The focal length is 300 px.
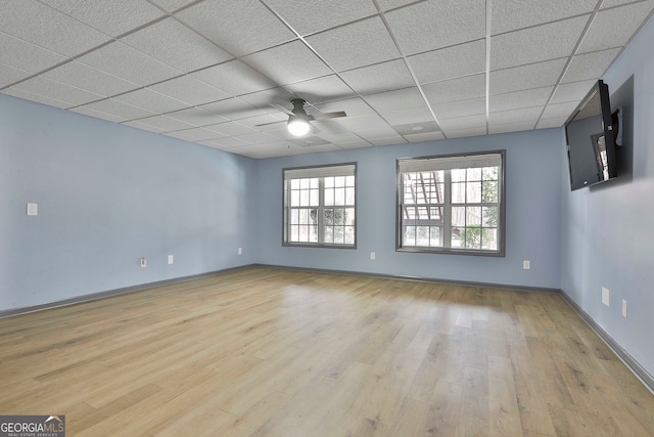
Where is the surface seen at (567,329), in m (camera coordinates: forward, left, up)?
(3.08, -2.43, -1.11)

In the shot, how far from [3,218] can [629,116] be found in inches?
238

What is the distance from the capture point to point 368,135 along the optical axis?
507cm

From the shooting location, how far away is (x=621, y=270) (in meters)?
2.48

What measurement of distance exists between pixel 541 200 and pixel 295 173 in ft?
14.7

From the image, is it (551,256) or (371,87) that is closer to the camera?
(371,87)

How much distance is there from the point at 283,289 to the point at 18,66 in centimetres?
384

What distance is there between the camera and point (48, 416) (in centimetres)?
169

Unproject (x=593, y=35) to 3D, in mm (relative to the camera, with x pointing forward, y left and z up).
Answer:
(2242, -1958, 1346)

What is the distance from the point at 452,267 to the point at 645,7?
3.86m

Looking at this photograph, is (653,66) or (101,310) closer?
(653,66)

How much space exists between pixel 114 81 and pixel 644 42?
14.6 feet

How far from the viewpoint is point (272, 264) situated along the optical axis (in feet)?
22.6

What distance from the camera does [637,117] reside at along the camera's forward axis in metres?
2.23

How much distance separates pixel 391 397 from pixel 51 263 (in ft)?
14.0

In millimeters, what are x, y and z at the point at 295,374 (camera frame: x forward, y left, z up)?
(2170, 222, -1106)

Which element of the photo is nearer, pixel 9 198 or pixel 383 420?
pixel 383 420

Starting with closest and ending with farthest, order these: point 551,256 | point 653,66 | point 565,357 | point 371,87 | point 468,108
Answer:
point 653,66 < point 565,357 < point 371,87 < point 468,108 < point 551,256

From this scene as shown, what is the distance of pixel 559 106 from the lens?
3.70 metres

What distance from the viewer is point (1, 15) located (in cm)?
204

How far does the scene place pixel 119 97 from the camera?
3.46 m

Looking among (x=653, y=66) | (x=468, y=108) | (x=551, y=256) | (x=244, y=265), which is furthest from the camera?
(x=244, y=265)

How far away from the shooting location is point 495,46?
2400 millimetres
